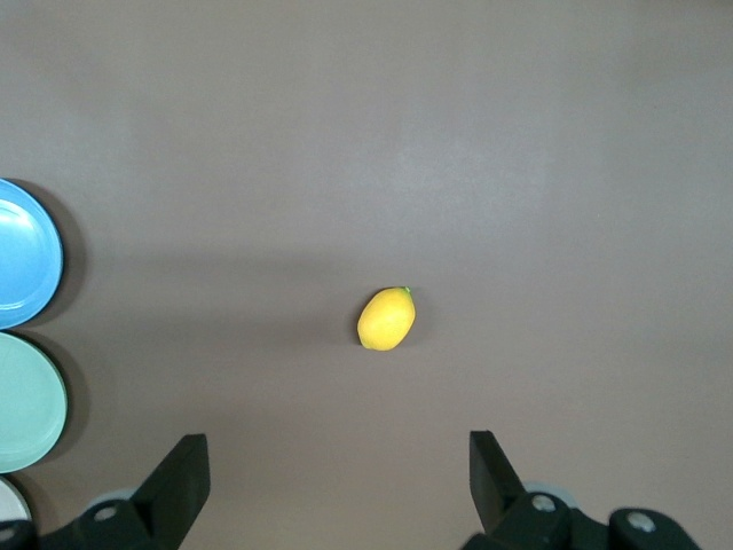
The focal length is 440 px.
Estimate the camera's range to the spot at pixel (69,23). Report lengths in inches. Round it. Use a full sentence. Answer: Looking through the camera, the spot at pixel (69,23) is about 21 inches away.
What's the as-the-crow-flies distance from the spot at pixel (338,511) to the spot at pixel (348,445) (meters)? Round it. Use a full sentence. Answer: The real-world distance between the spot at pixel (338,511) and the spot at pixel (348,445) is approximately 0.10 meters.
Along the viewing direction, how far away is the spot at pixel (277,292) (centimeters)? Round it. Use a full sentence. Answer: Along the camera's viewing axis, the spot at pixel (277,292) is 59 centimeters out.
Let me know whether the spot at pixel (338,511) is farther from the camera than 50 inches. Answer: no
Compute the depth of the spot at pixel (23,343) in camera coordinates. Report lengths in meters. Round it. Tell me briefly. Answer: The spot at pixel (23,343) sits 0.58 meters from the camera.
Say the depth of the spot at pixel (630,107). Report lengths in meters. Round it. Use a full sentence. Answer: The distance between the lens and the spot at pixel (630,107) is 0.56 meters.
